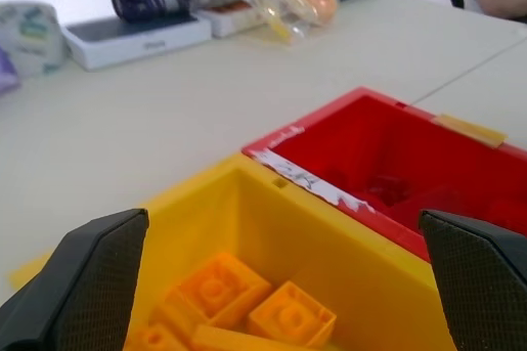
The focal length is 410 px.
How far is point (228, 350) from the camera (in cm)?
17.7
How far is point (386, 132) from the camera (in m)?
0.28
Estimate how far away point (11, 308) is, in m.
0.06
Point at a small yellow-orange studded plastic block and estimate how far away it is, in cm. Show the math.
Location: (222, 290)
Endpoints: (187, 277), (233, 326)
Apparent span = sqrt((233 - 187)^2 + (326 - 277)^2) = 67 px
Physical span ≈ 3.6 cm
Depth = focal length * physical span / apparent span = 410 * 3.6 / 67 = 22.0 cm
